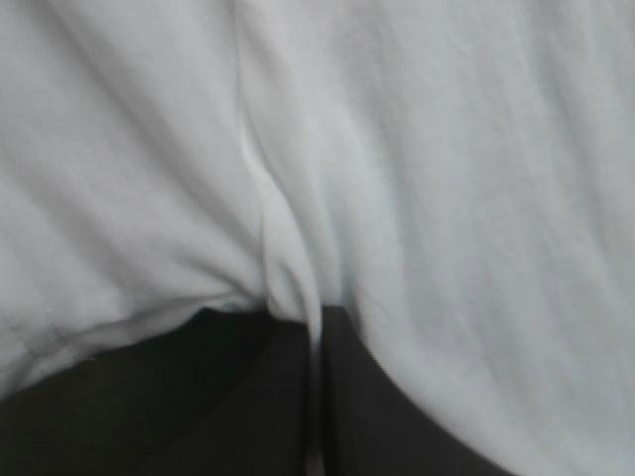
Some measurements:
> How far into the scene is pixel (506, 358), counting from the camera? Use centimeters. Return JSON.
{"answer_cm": 12.2}
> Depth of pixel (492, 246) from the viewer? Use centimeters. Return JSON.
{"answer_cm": 11.5}
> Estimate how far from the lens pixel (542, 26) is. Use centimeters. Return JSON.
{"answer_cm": 10.7}
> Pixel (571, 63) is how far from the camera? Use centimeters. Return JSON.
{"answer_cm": 10.8}
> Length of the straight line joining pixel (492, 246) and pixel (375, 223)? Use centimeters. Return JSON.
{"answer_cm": 2.9}
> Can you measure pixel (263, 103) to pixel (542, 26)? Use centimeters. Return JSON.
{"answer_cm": 6.2}
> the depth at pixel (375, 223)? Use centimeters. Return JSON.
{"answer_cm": 10.9}
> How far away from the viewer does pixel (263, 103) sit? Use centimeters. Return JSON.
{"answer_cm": 10.2}
